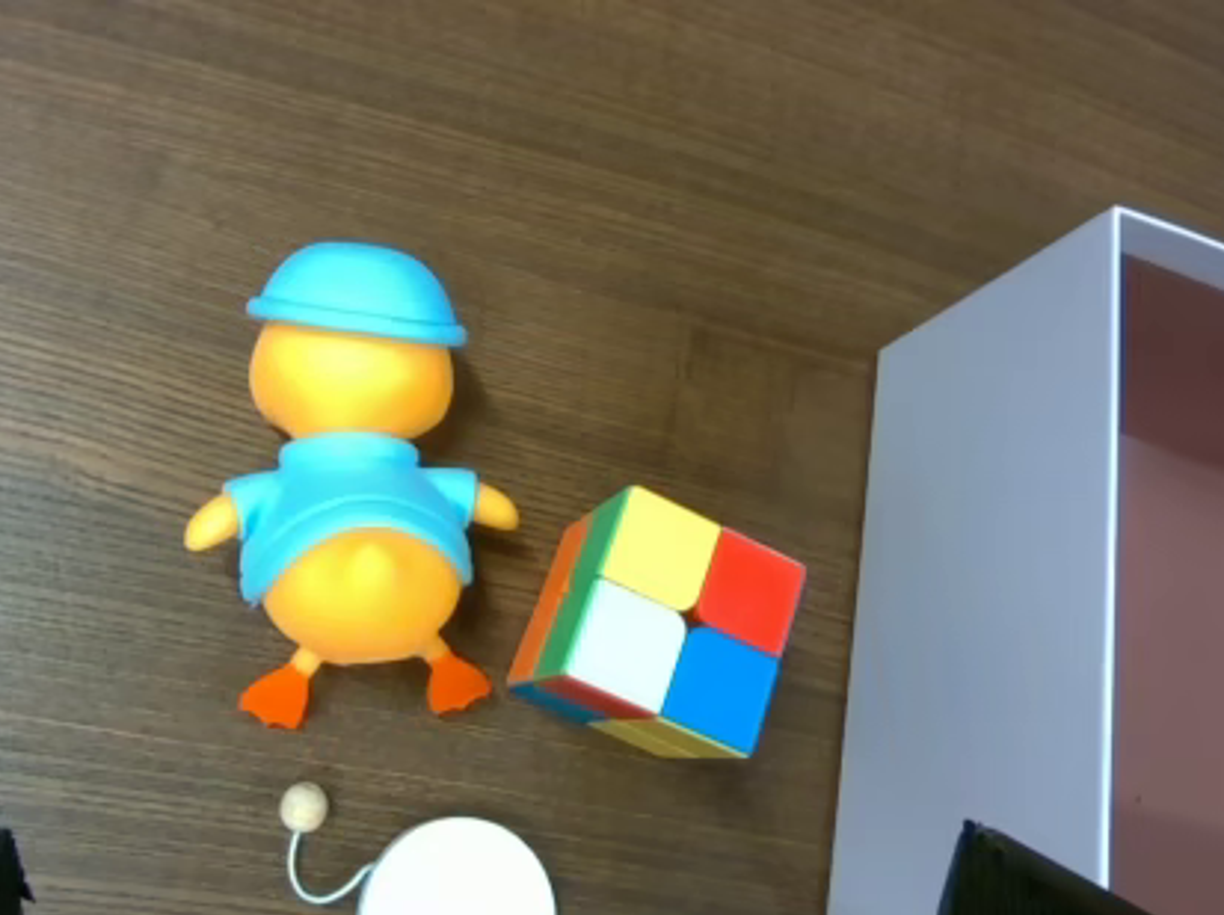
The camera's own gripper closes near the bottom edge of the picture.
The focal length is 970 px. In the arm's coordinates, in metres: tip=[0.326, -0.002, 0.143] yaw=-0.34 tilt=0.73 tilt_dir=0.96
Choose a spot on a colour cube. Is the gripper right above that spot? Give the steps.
Colour cube: at (653, 641)
Going straight down, the gripper lands at: (337, 809)
Gap right in the picture: about 0.066 m
Gap up in the picture: about 0.039 m
Picture right, in the arm's axes = (cos(yaw), sin(yaw)) = (cos(-0.34), sin(-0.34)) = (0.943, -0.333)
Picture up, in the arm's axes = (-sin(yaw), cos(yaw)) = (0.333, 0.943)
Move = gap right * picture right + gap up * picture up = 0.066 * (0.943, -0.333) + 0.039 * (0.333, 0.943) = (0.075, 0.015) m
Target = tip + move = (0.326, -0.002) + (0.075, 0.015) = (0.401, 0.013) m
Length of the move = sqrt(0.075^2 + 0.015^2) = 0.076 m
Lined up (within 0.02 m)? 0.076 >= 0.02, so no
